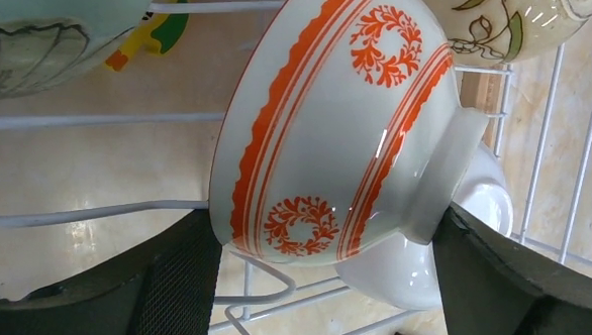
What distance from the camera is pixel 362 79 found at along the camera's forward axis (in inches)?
4.37

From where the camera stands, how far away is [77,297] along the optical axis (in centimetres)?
7.2

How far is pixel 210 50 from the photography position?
0.202 m

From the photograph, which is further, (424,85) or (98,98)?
(98,98)

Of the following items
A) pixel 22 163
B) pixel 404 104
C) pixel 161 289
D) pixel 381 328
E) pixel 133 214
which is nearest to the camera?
pixel 161 289

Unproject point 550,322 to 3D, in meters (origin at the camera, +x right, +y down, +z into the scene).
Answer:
(0.041, 0.025, 0.068)

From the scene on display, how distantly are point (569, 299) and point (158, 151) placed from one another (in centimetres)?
17.5

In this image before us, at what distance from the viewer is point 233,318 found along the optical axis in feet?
0.812

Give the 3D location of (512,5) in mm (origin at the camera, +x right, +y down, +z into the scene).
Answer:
(99, -74, 189)

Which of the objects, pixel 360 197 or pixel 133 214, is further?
pixel 133 214

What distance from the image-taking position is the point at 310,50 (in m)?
0.109

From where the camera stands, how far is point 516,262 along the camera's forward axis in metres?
0.087

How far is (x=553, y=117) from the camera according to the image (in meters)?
0.374

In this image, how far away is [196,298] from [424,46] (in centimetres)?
9.2

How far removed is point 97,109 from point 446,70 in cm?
14.0

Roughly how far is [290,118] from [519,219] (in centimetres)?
35.0

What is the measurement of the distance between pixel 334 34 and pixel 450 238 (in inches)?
2.57

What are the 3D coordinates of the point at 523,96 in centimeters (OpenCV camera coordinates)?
(18.7, -5.8, 34.1)

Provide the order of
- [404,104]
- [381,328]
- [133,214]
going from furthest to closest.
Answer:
[381,328], [133,214], [404,104]

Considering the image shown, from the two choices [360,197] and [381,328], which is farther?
[381,328]

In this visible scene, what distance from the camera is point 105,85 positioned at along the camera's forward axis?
0.604ft

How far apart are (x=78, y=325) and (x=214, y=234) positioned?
65 millimetres

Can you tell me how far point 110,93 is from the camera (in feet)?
0.610
